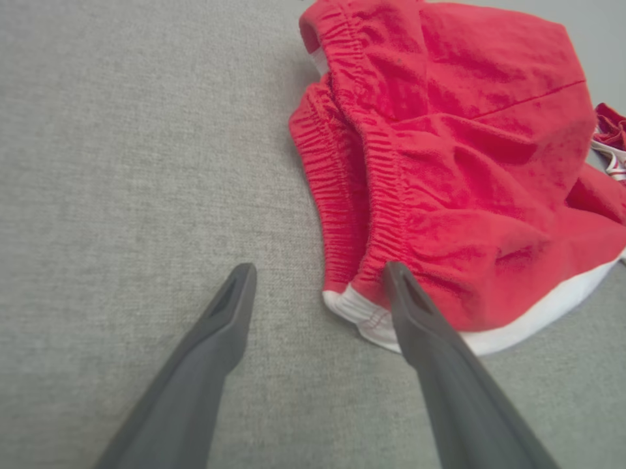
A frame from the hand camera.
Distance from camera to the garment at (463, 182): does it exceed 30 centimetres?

No.

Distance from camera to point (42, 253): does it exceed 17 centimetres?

No.

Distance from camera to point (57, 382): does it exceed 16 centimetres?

No.

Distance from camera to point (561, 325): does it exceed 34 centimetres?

No.

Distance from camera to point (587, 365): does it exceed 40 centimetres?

No.

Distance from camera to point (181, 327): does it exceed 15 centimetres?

No.

